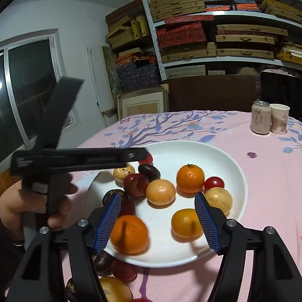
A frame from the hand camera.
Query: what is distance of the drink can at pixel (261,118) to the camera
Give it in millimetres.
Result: 306mm
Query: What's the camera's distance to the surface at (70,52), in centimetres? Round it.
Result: 104cm
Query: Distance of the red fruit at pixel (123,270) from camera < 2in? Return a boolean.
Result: false
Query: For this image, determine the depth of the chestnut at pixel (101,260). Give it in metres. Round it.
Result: 0.12m
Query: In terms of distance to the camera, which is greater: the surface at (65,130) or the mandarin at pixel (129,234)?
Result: the surface at (65,130)
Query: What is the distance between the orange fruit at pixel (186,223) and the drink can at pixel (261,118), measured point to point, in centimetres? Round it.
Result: 36cm
